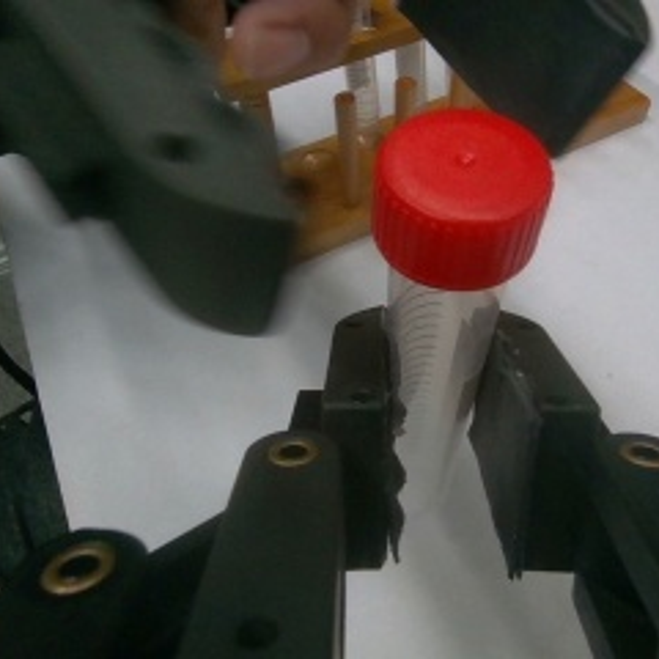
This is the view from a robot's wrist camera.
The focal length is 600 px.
how far away is the red cap from the camera in this shot
I need it in centimetres. Roughly is fine.
5 centimetres
